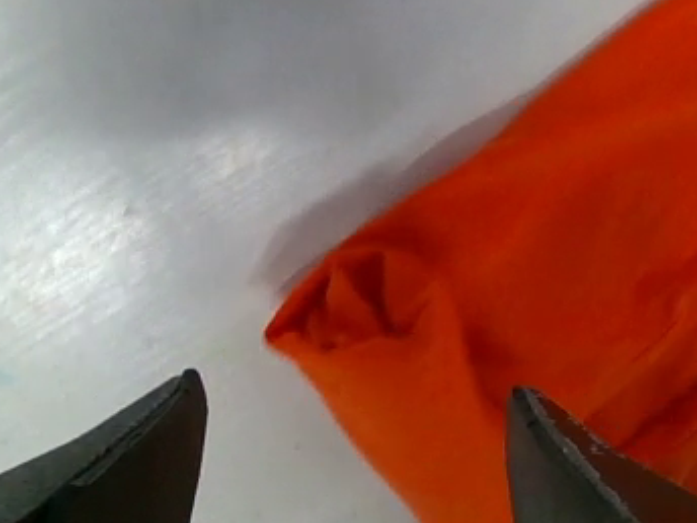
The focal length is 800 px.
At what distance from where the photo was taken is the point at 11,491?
9.1 centimetres

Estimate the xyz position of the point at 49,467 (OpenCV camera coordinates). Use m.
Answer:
(-0.037, 0.026, 0.099)

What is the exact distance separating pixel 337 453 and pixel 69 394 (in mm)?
84

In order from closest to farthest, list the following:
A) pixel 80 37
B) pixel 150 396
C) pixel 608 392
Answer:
pixel 150 396 → pixel 80 37 → pixel 608 392

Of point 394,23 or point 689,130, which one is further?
point 689,130

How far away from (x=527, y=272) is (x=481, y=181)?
3.4 centimetres

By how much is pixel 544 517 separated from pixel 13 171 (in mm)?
139

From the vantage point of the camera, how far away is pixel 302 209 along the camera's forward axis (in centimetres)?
20.7

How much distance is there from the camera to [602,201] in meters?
0.225

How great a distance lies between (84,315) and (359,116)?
8.7 cm

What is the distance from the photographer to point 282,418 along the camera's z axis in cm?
23.9

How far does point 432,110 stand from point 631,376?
0.119 meters

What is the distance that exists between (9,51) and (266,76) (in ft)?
0.180

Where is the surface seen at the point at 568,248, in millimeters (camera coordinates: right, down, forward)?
(64, -4, 229)

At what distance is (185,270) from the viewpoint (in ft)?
0.679

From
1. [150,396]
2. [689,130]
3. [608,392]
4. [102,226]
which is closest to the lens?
[150,396]

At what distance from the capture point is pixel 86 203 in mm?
192

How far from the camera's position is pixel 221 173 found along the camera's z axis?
0.197m

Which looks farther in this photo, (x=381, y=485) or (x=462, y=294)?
(x=381, y=485)

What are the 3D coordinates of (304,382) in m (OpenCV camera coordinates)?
(-0.013, 0.036, 0.234)

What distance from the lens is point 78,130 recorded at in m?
0.183

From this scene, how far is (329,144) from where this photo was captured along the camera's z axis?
0.200 m

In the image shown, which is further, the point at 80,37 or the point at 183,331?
the point at 183,331
